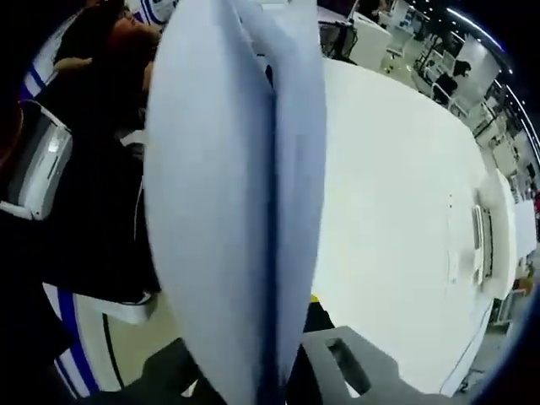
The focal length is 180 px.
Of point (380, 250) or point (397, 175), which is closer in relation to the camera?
point (380, 250)

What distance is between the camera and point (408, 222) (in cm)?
27.4

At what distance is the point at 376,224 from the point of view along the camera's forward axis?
0.899 ft

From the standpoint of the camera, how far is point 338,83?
0.387 m

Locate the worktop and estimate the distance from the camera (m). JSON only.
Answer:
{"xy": [396, 218], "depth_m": 0.276}

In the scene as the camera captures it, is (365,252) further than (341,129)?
No

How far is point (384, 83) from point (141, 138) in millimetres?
859

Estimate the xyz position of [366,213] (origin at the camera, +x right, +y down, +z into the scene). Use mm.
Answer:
(168, 16, 279)

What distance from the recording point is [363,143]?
324mm

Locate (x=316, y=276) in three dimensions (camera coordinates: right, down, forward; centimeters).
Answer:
(7.1, 10.9, 25.0)

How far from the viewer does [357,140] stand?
0.325 metres

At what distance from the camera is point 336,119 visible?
34.1 cm

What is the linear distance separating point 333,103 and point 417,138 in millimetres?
261

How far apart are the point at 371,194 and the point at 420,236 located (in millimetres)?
151

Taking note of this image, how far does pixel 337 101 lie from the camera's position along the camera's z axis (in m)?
0.360

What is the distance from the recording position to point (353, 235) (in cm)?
26.8

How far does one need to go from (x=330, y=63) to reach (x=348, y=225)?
528 mm

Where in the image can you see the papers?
(235,195)

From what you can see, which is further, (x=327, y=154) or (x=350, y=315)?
(x=327, y=154)
